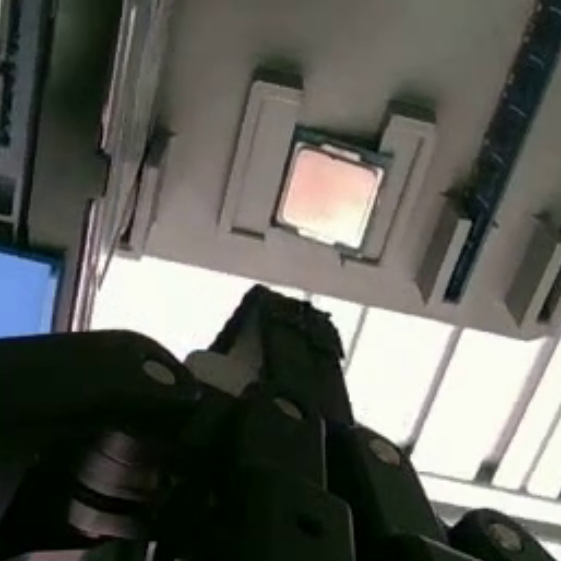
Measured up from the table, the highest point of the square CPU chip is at 2.0 centimetres.
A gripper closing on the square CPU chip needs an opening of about 3.3 centimetres.
